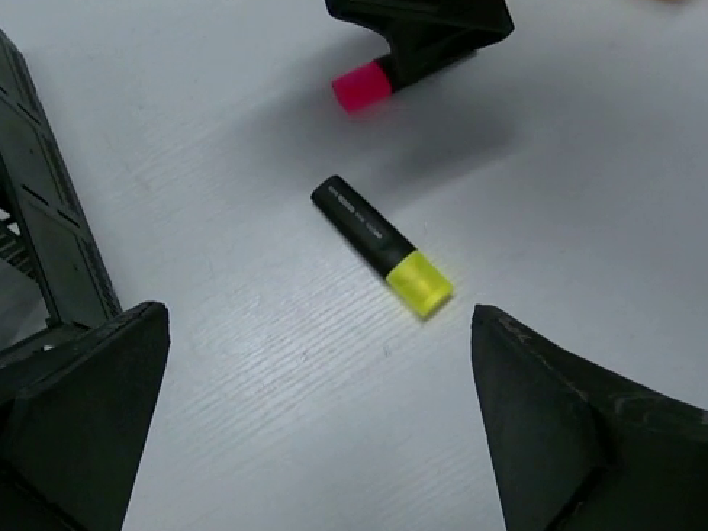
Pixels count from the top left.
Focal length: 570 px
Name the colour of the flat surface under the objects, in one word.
White
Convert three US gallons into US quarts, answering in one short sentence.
Three US gallons is 12 US quarts.
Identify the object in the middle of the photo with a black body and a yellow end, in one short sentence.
It is a highlighter.
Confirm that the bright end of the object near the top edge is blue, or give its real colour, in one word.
Pink
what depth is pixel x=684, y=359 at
34 cm
